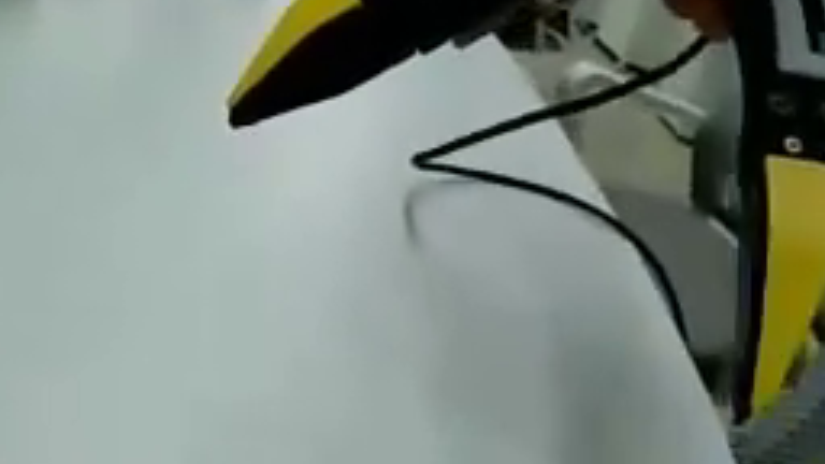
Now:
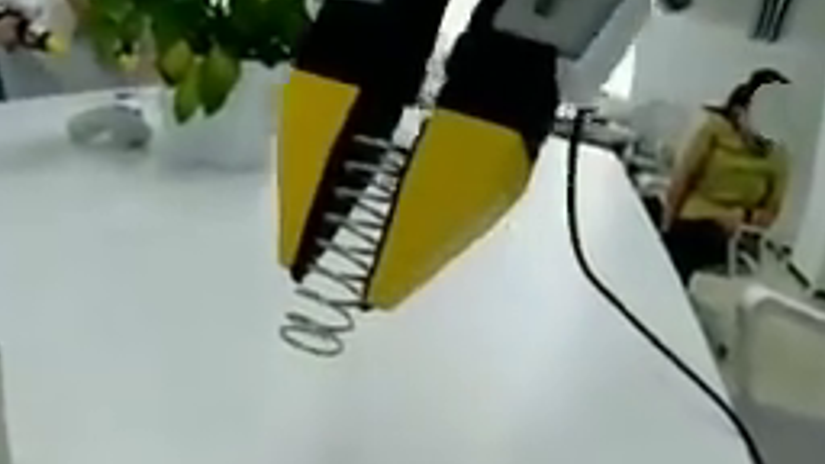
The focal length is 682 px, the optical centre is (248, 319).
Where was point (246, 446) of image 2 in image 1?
[43, 343]
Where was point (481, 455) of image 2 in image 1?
[342, 300]
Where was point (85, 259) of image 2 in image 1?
out of view
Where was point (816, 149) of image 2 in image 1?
out of view
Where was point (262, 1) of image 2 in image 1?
out of view
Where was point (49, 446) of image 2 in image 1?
out of view
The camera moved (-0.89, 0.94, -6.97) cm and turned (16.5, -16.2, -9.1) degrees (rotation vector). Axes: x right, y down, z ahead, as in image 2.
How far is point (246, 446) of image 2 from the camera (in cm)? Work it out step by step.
Same point in image 1: (43, 343)
Lens distortion: small
Corrected for the turn = (43, 343) rotated by (-16.5, 16.2, 9.1) degrees = (220, 524)
Disparity in y = 524 − 446 = 78 px
Pixels from centre = 524 − 319 = 205 px
Depth = (focal length × move down − pixels from centre × move ahead) ÷ disparity = (682 × 0.94 − 205 × (-6.97)) ÷ 78 = (641.08 − (-1428.85)) ÷ 78 = 2069.93 ÷ 78 = 26.5 cm
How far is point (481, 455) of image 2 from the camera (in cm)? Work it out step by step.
Same point in image 1: (342, 300)
Lens distortion: too large to triangulate
Estimated depth ≈ 27.9 cm
